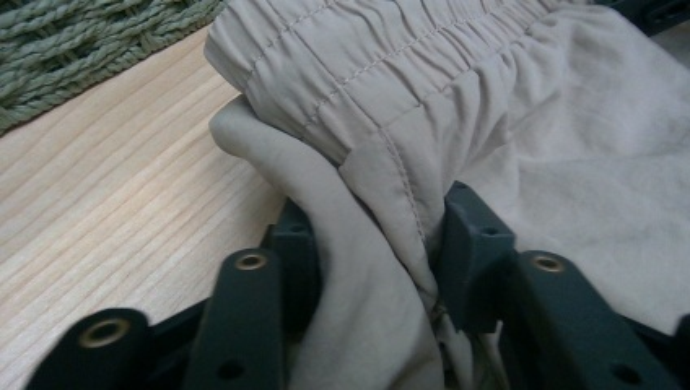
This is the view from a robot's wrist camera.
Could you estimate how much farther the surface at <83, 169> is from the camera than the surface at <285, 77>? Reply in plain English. Close to 3.3 centimetres.
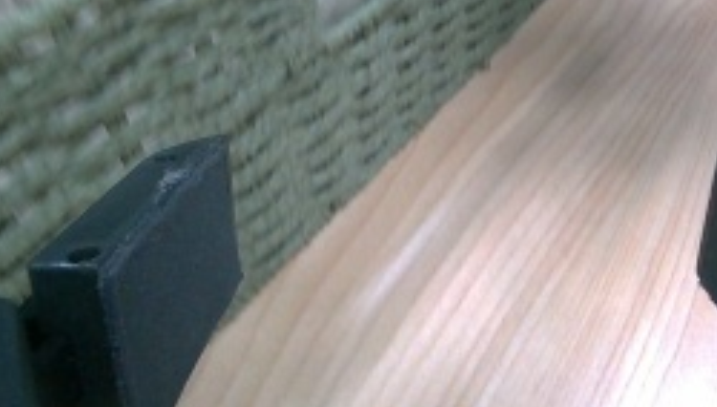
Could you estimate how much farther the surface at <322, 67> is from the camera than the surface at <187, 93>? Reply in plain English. Close to 3.5 centimetres.
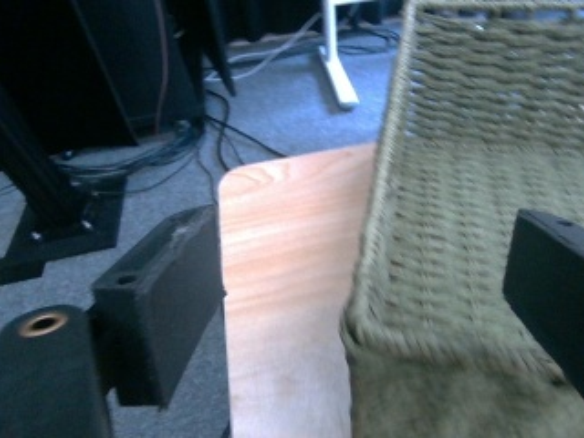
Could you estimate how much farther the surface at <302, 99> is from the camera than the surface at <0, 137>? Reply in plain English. Close to 60.4 centimetres.
